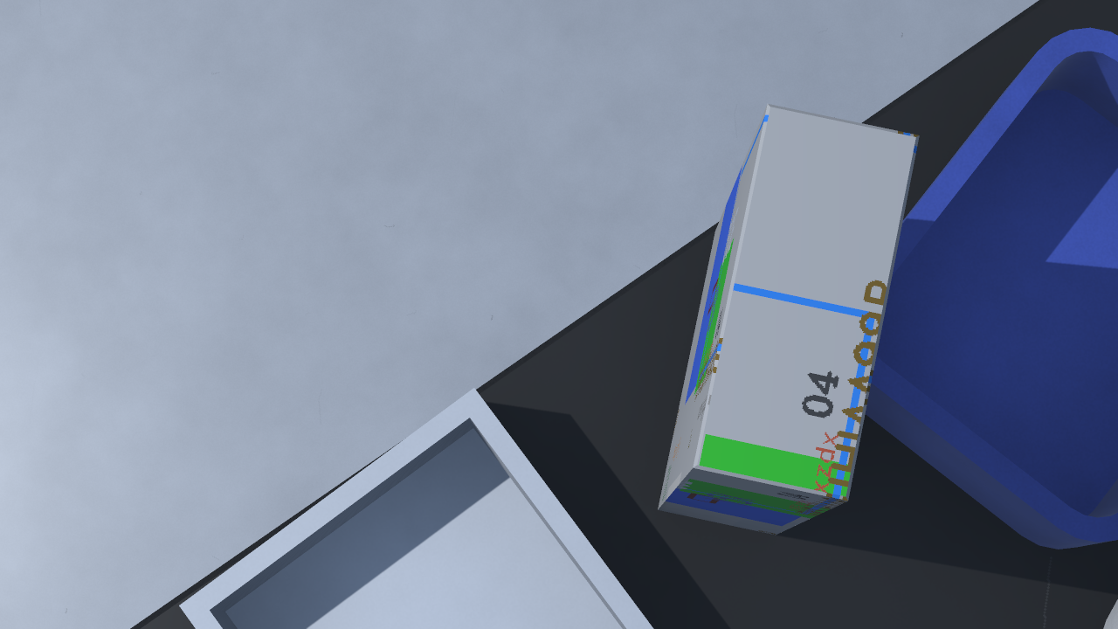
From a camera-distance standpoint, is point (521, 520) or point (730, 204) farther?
point (521, 520)

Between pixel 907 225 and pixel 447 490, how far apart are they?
160 millimetres

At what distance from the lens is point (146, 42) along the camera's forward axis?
139.0cm

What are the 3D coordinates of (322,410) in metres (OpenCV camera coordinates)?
(-0.138, 0.056, 1.360)

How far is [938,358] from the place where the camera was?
716mm

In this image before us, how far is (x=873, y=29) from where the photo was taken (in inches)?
54.85

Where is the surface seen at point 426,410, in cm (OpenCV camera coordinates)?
(-7.7, 5.6, 136.0)

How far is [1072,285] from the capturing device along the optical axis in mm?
719

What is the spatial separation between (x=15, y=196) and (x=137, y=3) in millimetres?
137

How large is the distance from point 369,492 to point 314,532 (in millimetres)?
20

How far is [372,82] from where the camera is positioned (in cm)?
138.7

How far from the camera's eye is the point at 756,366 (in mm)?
542

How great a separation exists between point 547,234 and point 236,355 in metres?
0.196

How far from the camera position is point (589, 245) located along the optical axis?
54.09 inches

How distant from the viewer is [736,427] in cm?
54.0

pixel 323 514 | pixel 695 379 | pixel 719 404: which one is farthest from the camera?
pixel 323 514

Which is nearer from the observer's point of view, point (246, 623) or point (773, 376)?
point (773, 376)
